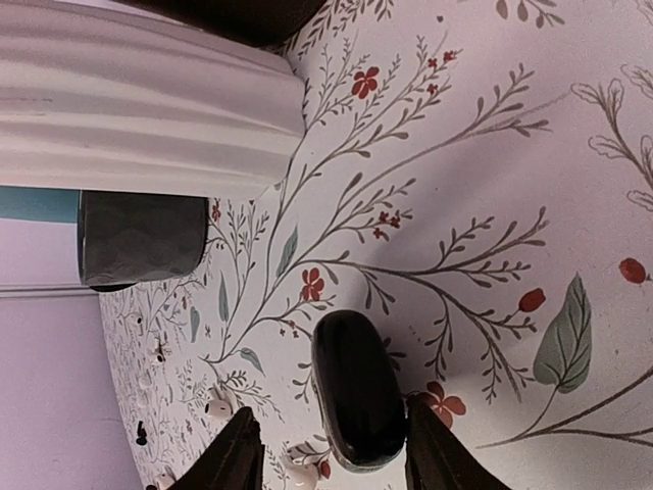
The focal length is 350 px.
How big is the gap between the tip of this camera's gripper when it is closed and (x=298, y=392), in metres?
0.075

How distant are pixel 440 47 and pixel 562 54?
4.4 cm

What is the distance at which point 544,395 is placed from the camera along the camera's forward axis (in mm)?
81

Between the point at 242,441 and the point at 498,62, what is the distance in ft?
0.432

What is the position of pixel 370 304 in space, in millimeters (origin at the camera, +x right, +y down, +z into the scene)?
(16, 23, 130)

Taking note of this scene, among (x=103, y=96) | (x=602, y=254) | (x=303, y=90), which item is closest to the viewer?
(x=602, y=254)

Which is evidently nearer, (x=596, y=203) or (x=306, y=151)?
(x=596, y=203)

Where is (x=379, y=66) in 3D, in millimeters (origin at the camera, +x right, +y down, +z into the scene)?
(20, -70, 126)

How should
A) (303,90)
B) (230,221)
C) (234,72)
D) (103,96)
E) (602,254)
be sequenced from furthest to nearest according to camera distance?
(230,221), (303,90), (234,72), (103,96), (602,254)

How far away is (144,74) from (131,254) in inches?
5.12

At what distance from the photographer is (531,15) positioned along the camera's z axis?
81mm

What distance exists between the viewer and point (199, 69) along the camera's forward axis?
119mm

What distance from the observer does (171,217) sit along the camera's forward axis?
213mm

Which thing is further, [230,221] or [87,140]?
[230,221]

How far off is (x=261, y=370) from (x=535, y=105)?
181mm

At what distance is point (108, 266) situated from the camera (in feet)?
0.624

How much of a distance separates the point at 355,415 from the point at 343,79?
130 millimetres

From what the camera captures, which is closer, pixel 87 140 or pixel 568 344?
pixel 568 344

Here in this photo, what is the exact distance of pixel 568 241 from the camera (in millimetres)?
79

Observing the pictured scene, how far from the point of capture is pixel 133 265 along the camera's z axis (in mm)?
204

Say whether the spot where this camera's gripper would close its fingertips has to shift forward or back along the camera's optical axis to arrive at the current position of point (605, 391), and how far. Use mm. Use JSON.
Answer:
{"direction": "back", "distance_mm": 25}

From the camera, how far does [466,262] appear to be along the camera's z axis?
0.102 m

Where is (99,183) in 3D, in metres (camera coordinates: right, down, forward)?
(-0.095, -0.025, 0.122)

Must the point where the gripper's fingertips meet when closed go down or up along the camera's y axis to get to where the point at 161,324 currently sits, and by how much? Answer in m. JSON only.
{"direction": "down", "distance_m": 0.031}

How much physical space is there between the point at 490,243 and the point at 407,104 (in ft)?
0.190

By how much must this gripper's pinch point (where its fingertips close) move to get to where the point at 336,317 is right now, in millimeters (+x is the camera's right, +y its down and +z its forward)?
(1, -31, 7)

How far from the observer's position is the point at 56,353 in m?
0.680
